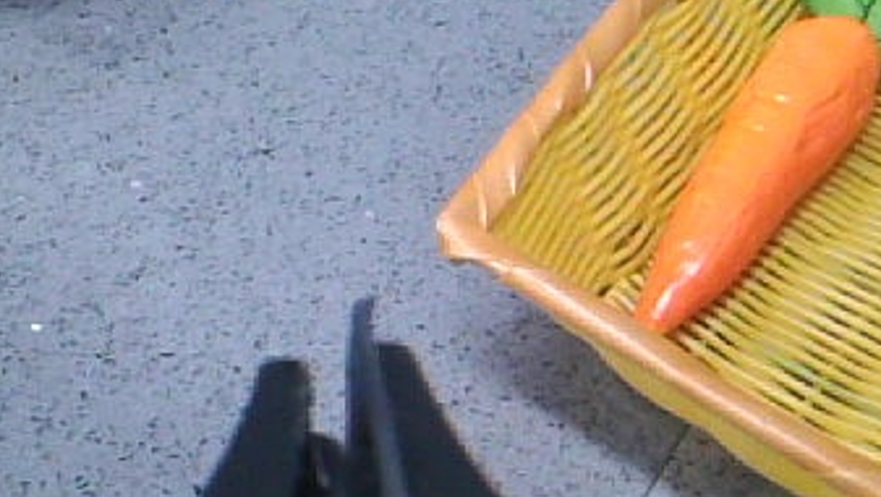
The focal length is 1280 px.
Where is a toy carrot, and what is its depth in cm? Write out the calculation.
Pixel: (803, 105)
Endpoints: (749, 81), (854, 141)
Span in pixels = sqrt((854 - 749)**2 + (141 - 81)**2) = 121 px
Actual span ~ 3.8 cm
Distance = focal length * actual span / span in pixels = 1280 * 3.8 / 121 = 40.2 cm
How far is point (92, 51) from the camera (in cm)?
48.3
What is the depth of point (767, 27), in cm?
45.9
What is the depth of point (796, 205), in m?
0.404
